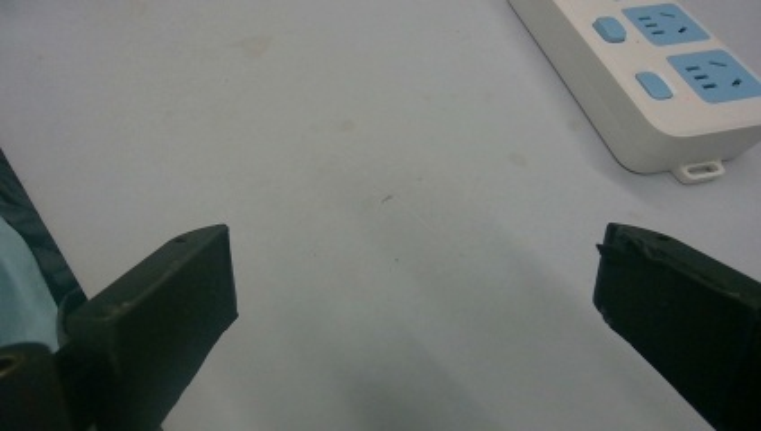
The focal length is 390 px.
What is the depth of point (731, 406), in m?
0.064
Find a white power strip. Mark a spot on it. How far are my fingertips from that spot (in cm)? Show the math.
Where the fingertips would meet: pixel (410, 237), depth ~ 11.2 cm
White power strip: pixel (666, 92), depth ~ 18.0 cm
Ahead = object depth - fingertip depth = 18.0 - 11.2 = 6.8 cm
Right of the fingertips ~ 12.5 cm
Down from the fingertips ~ -6.4 cm
Total distance = sqrt(ahead**2 + right**2 + down**2) = sqrt(6.8**2 + 12.5**2 + (-6.4)**2) = 15.6 cm
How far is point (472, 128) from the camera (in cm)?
20.6
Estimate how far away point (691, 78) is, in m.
0.186
